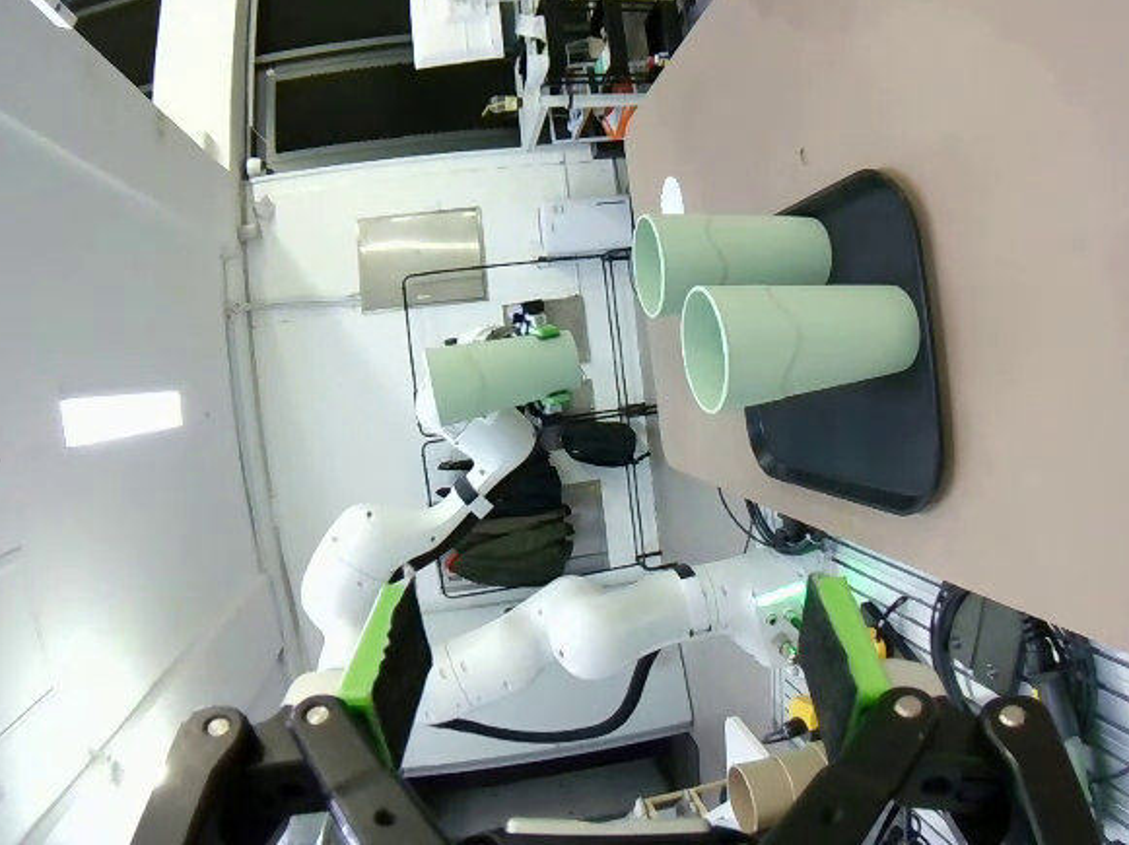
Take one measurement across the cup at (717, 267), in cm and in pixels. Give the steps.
Actual size ~ 17.1 cm
Edges: (634, 267), (830, 267)
Apparent size = 830 - 634 = 196 px
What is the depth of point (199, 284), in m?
3.115
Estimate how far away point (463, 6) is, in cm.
286.2
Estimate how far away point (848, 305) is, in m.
0.460
